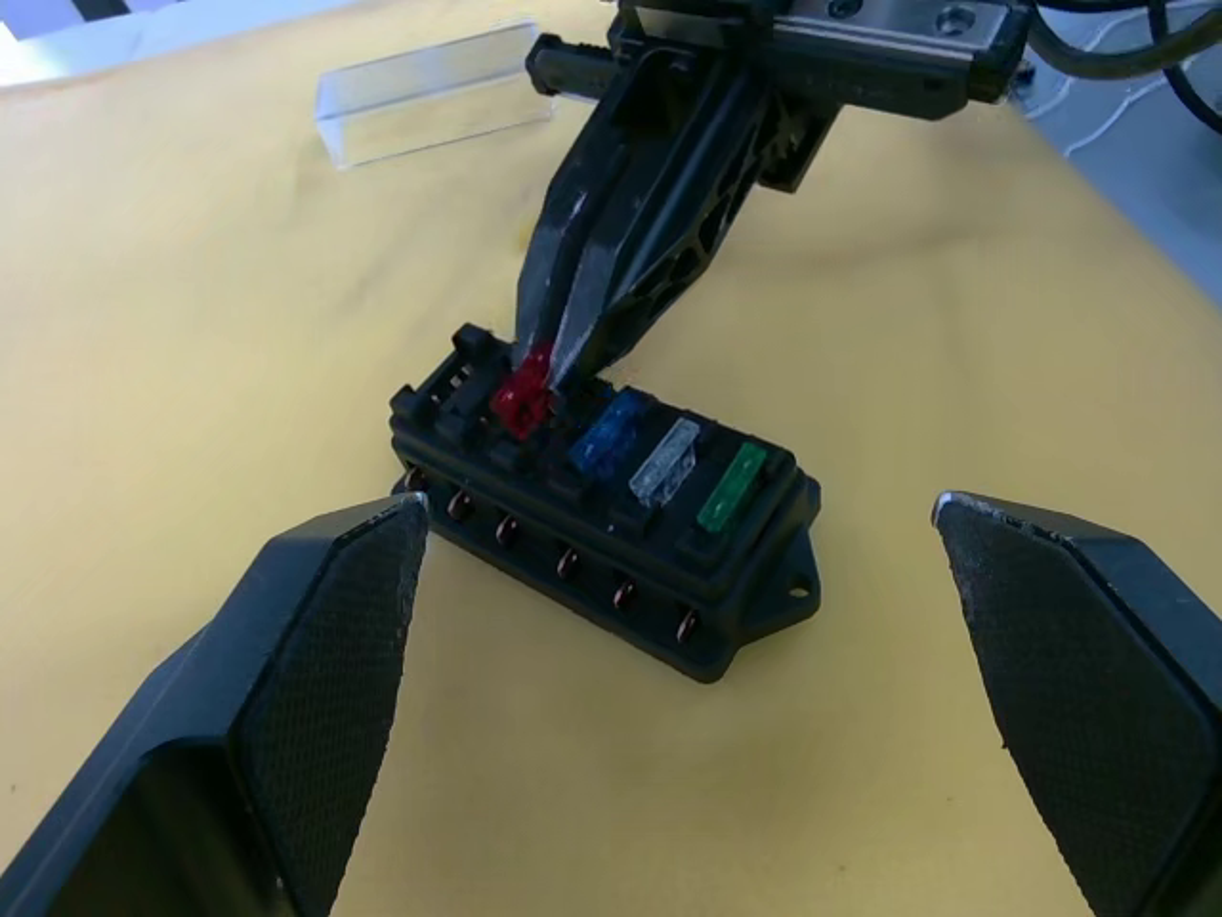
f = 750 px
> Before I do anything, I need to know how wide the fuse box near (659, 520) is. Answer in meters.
Just about 0.047 meters.
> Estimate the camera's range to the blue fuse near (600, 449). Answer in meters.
Around 0.145 meters.
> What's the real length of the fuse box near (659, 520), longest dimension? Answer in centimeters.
9.5 centimeters.
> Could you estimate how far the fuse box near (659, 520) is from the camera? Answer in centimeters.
About 14.1 centimeters from the camera.
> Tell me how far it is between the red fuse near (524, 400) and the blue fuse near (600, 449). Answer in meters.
roughly 0.021 meters
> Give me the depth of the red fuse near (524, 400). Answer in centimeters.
Depth: 15.5 centimeters.
